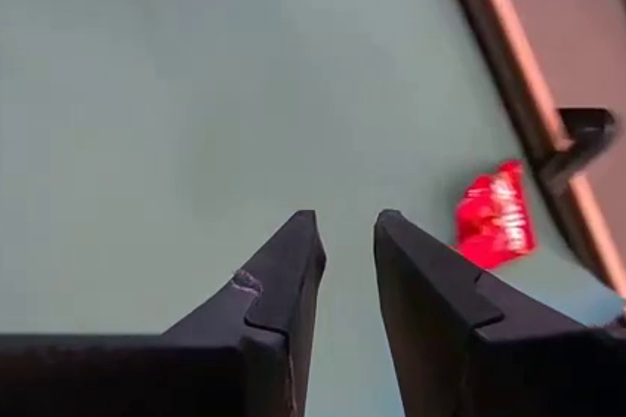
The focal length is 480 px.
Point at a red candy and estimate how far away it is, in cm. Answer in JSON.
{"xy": [493, 222], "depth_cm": 36.3}
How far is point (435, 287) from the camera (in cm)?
7.1
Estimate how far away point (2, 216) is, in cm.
28.8
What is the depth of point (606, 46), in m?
1.517
